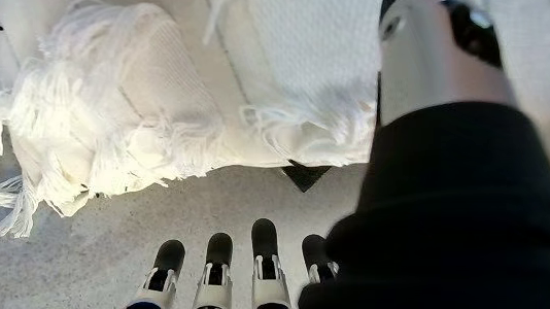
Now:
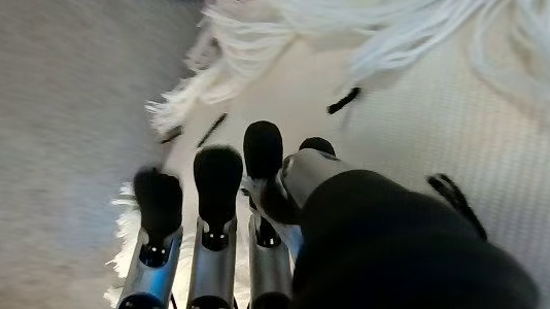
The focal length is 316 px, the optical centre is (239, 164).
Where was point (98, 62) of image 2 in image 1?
out of view
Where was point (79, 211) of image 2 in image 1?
out of view
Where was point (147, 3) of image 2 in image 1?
out of view
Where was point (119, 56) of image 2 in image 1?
out of view
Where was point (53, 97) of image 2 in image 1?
out of view
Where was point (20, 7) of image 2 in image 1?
out of view
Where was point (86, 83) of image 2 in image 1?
out of view
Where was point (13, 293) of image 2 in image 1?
out of view
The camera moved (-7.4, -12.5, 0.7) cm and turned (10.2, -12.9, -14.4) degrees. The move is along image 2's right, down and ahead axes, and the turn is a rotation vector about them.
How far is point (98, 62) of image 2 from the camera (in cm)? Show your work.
Same point in image 1: out of view, so can't triangulate
Depth ≈ 34.2 cm
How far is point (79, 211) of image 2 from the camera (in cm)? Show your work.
Same point in image 1: out of view, so can't triangulate
Depth ≈ 30.4 cm
